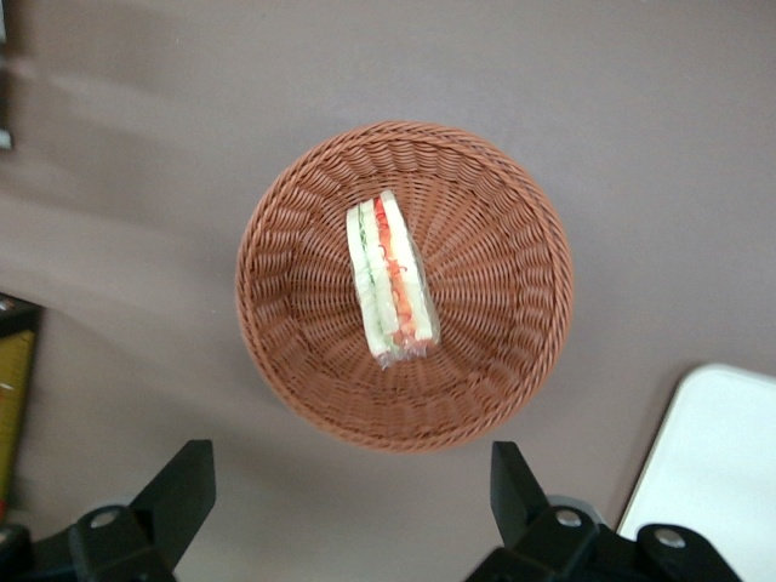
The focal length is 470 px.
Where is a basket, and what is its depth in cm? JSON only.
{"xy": [524, 241], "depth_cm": 42.1}
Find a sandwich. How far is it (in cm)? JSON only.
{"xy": [392, 277], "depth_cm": 35.7}
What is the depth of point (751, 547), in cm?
50.1
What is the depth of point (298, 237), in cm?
44.5
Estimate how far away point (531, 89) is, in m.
0.423
